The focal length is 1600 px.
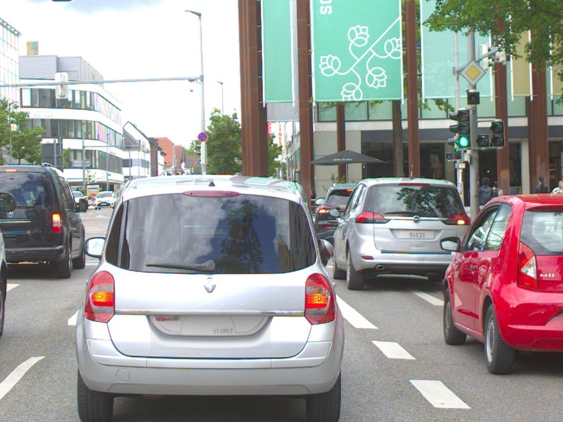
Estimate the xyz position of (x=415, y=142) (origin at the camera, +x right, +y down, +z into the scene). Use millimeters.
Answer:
(5888, -2988, 70557)

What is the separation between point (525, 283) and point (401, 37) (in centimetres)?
5256

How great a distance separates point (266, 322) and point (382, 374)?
3.75m

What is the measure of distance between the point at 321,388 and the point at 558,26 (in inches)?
770

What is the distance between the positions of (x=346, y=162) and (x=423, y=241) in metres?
55.0

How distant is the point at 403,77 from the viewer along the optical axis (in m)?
64.4

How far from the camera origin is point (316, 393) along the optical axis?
9.33 m

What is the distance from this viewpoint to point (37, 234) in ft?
82.9

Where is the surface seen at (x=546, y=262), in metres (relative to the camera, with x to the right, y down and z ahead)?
(2.08, 0.40, 12.55)

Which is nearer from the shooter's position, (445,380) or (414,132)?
(445,380)

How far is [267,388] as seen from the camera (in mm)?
9314

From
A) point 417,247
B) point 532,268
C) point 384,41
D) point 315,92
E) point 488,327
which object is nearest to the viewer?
point 532,268

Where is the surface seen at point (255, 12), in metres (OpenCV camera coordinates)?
(-1.24, -9.21, 74.42)

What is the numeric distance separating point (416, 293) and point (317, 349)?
13661 mm

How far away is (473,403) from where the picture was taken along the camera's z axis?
1143 centimetres

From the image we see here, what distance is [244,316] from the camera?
934cm

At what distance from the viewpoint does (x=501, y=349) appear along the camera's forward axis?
42.5ft

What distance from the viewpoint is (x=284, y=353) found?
929 cm

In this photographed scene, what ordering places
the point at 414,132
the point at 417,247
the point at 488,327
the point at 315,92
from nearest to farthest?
the point at 488,327
the point at 417,247
the point at 414,132
the point at 315,92

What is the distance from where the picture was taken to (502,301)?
12.9 metres

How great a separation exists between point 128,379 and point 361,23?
55.8m

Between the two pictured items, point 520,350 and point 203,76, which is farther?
point 203,76

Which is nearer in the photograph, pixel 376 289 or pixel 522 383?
pixel 522 383
